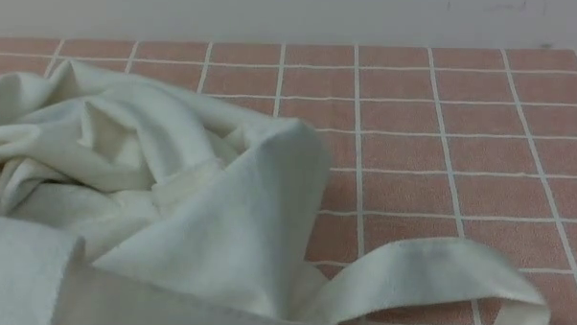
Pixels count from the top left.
In this photo, of pixel (114, 92) and pixel (401, 17), the one closer to the camera is pixel (114, 92).
In this photo, of pixel (480, 93) and pixel (270, 240), the one closer to the camera is pixel (270, 240).
In this photo, of pixel (357, 14) and pixel (480, 209), the one closer to the camera is pixel (480, 209).
